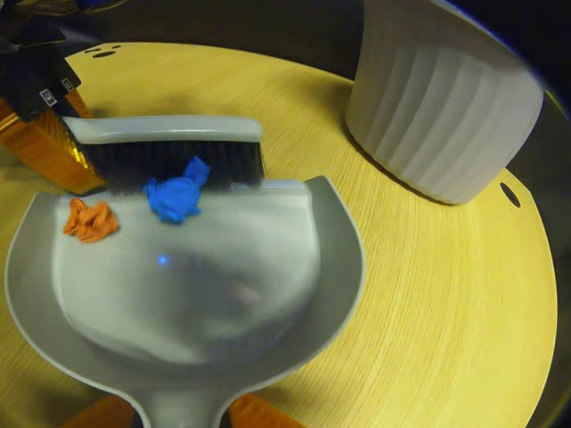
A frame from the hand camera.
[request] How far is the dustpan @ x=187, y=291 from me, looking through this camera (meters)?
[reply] Approximately 0.155m.
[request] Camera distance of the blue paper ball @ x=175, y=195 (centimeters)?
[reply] Approximately 17.0cm.
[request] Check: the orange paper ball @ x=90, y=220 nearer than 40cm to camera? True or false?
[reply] True.
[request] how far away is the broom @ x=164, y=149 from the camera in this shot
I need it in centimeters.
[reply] Approximately 16.8cm.
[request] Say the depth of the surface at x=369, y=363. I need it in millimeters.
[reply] Approximately 162mm.
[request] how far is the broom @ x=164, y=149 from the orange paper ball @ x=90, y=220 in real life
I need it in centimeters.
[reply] Approximately 7.5cm.
